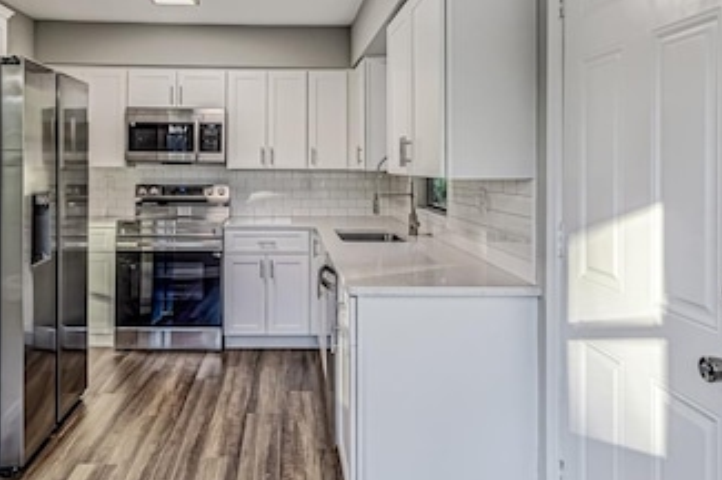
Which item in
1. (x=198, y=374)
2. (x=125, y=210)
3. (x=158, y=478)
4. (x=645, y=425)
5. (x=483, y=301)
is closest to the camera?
(x=645, y=425)

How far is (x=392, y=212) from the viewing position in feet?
16.8

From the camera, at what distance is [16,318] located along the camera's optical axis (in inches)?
105

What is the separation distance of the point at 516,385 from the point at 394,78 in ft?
5.07

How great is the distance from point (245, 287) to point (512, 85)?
9.48 feet

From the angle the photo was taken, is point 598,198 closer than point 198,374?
Yes

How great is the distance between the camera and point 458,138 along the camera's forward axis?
2.32 meters

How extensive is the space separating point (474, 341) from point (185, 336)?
2868mm

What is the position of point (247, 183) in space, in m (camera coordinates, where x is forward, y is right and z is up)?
(5.11, -0.93, 0.47)

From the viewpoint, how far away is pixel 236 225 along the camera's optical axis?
4.69 metres

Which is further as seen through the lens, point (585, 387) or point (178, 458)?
point (178, 458)

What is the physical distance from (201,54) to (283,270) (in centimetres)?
174

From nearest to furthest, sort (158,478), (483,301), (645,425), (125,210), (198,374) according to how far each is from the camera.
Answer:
1. (645,425)
2. (483,301)
3. (158,478)
4. (198,374)
5. (125,210)

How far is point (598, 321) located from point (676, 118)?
64 cm

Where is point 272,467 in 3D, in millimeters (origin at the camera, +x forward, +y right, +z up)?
(2952, -411, -992)

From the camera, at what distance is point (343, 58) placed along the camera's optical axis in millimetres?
4872

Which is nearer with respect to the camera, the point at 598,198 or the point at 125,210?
the point at 598,198

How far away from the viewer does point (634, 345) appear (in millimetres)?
1791

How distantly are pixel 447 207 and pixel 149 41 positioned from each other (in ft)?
8.70

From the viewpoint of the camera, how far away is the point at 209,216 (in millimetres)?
4770

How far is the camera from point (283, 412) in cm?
363

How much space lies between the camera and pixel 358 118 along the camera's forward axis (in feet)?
15.3

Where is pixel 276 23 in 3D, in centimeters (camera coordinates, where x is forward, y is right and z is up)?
(469, -64, 164)
